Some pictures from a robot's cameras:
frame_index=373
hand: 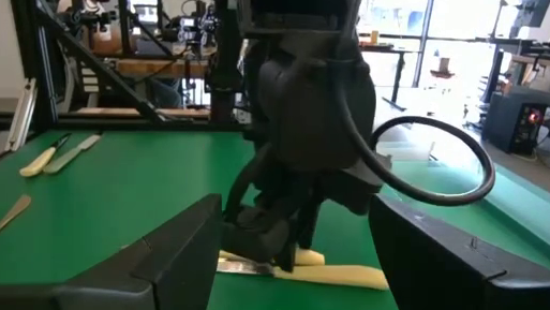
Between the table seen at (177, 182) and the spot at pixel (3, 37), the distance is 4.0 m.
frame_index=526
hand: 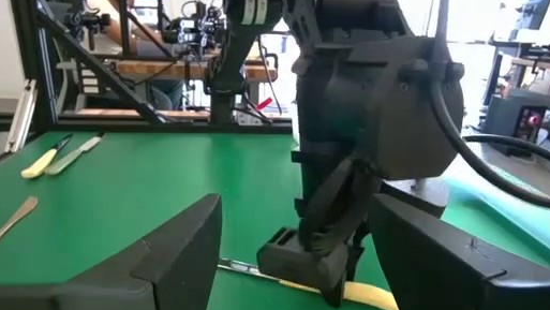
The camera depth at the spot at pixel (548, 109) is 3.3 m.
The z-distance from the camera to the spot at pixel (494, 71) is 3.7 m.
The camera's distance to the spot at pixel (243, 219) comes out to 0.4 m.
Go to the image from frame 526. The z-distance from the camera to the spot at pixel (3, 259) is 0.3 m.
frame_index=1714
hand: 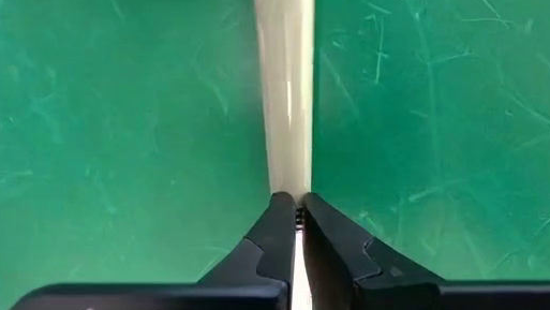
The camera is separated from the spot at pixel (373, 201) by 0.1 m.
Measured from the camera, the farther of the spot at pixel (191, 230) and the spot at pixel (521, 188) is the spot at pixel (191, 230).
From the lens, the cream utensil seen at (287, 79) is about 0.1 m away.
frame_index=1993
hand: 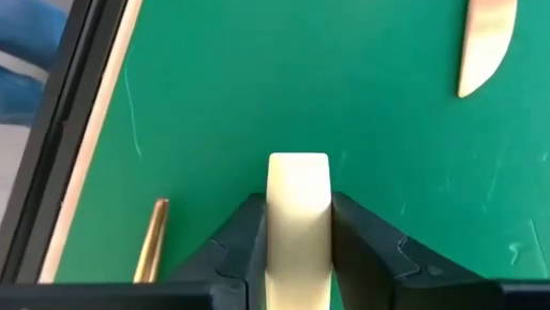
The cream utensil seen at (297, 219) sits 0.1 m from the camera.
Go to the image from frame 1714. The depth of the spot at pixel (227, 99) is 0.1 m.
